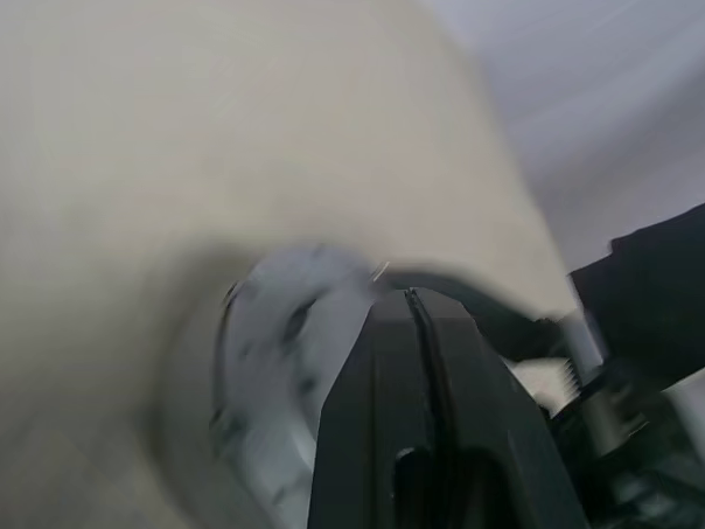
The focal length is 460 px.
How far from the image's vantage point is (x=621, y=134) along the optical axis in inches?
34.41

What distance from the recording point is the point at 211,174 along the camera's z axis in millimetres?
178

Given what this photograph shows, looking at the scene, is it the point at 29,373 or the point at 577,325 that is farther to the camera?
the point at 577,325

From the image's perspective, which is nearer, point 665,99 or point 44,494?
point 44,494

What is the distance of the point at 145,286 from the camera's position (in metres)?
0.134

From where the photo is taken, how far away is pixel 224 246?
167 millimetres

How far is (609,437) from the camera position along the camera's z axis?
120 millimetres

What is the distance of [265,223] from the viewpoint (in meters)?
0.191

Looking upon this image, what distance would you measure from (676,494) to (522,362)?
5.6cm

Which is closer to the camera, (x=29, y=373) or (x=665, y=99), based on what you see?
(x=29, y=373)

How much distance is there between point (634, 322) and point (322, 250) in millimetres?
95

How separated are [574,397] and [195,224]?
0.136 meters

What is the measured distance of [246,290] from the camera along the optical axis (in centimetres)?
13.3

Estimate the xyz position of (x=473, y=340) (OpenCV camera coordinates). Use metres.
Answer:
(0.019, 0.012, 0.072)

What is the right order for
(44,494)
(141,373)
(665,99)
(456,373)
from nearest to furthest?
(456,373) < (44,494) < (141,373) < (665,99)

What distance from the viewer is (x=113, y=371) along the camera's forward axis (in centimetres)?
11.8

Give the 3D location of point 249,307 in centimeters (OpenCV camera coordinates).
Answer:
(-2.9, 1.2, 13.0)

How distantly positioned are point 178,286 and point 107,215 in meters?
0.029

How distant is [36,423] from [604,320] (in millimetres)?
155

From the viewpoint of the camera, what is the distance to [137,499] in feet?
0.357

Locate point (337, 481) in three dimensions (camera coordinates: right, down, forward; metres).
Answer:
(-0.002, 0.028, 0.058)

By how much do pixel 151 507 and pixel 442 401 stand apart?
8.7cm

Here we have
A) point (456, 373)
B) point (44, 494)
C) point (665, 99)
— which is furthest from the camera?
point (665, 99)
